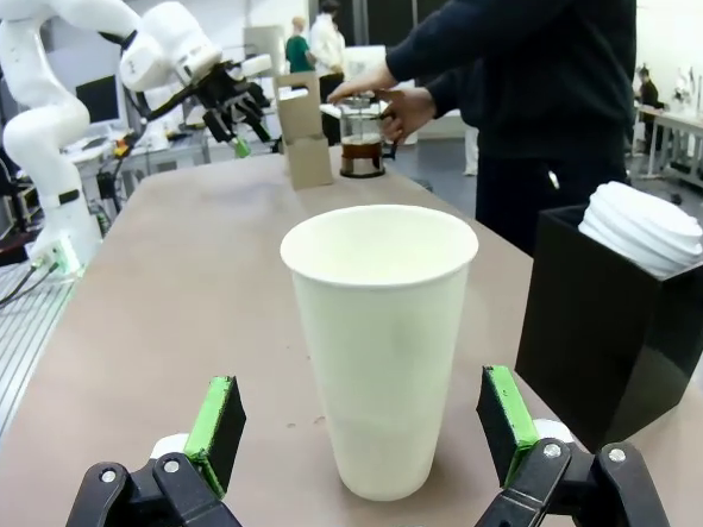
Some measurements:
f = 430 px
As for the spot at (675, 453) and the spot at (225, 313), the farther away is the spot at (225, 313).
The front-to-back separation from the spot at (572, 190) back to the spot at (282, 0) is 532.0 centimeters.
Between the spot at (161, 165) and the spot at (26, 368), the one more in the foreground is the spot at (26, 368).
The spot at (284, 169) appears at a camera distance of 99.6 centimeters.
